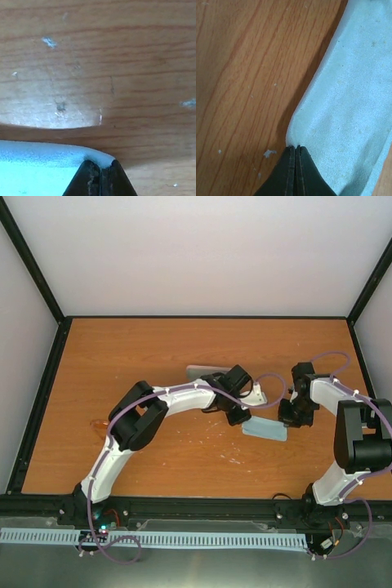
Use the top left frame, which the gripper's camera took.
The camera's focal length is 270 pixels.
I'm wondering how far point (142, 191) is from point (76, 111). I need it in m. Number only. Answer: 0.042
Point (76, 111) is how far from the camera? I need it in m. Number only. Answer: 0.093
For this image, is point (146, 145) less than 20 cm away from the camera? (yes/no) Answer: yes
